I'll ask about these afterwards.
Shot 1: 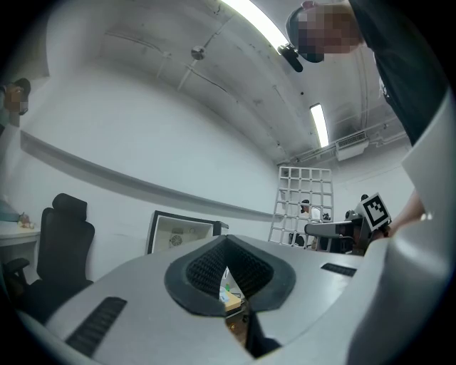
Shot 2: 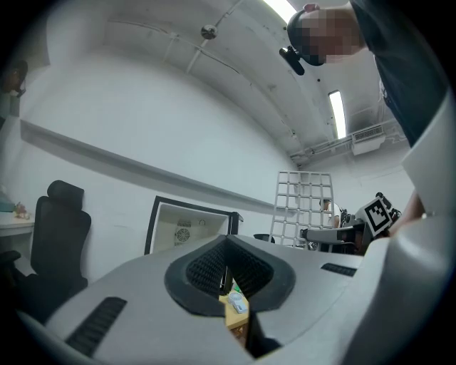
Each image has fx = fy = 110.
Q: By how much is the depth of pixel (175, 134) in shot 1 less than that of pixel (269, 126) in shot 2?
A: 2.9 feet
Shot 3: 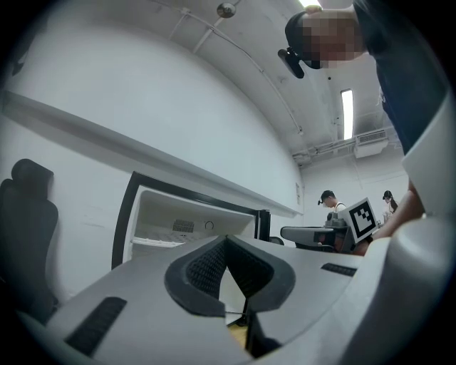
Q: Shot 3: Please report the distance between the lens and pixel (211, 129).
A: around 2.8 feet
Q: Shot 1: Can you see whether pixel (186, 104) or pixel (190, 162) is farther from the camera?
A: pixel (186, 104)
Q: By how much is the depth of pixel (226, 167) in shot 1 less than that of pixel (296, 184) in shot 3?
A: 2.5 feet
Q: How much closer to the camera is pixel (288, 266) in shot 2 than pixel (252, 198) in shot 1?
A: 5.4 feet
